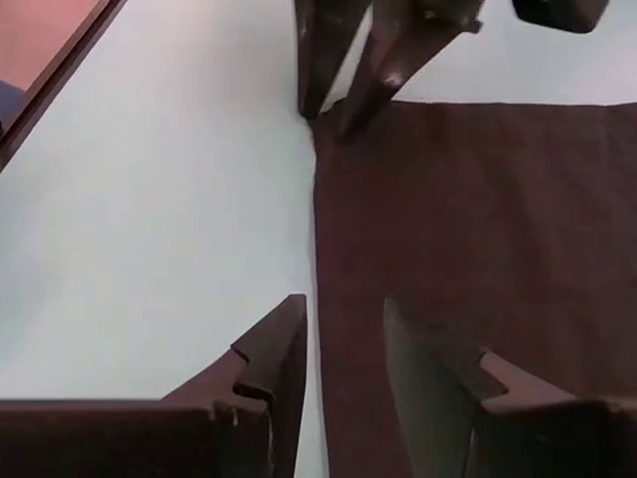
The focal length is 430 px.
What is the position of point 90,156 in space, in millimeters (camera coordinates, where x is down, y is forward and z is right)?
(-45, 229, -123)

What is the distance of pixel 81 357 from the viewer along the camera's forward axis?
0.584 ft

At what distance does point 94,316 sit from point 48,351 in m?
0.02

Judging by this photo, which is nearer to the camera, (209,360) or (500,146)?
(209,360)

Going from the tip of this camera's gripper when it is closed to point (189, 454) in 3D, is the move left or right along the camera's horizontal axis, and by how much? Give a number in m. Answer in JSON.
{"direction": "left", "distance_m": 0.018}

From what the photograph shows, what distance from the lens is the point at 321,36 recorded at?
8.74 inches

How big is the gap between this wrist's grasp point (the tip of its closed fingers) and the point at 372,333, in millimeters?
92

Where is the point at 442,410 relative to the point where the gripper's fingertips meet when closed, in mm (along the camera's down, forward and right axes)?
(9, -40, 12)

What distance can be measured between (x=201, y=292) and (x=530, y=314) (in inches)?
6.13

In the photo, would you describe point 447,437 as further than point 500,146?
No

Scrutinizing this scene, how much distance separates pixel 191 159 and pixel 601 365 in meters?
0.23

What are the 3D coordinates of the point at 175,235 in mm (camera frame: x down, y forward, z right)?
(-2, 211, -71)

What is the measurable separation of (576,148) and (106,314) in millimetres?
270

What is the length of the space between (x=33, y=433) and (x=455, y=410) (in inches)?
2.15

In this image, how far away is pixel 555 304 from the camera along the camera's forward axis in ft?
0.69

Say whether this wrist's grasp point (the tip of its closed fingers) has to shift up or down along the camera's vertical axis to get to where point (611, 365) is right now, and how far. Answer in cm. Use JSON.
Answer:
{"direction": "down", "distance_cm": 3.9}

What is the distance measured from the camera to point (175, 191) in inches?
8.80

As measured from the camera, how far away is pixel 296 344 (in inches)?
3.09

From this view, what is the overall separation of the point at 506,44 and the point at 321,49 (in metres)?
0.15

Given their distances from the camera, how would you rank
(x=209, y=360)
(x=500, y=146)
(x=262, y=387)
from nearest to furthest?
(x=262, y=387)
(x=209, y=360)
(x=500, y=146)

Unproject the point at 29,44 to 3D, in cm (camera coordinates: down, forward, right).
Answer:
(-12.6, 27.0, -18.7)

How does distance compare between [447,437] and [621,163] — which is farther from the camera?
[621,163]

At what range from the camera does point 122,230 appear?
210 millimetres

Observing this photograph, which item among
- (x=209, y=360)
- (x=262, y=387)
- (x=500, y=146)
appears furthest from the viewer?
(x=500, y=146)

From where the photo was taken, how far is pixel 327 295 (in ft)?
0.67

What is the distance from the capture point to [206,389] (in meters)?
0.06

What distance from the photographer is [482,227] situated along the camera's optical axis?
22.6 centimetres
